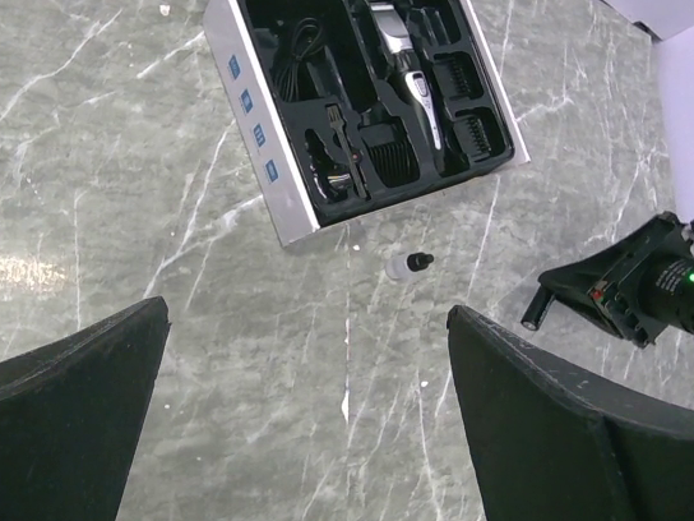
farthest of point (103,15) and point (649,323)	point (649,323)
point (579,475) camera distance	7 cm
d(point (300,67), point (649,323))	37 cm
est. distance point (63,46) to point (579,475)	42 cm
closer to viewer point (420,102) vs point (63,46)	point (63,46)
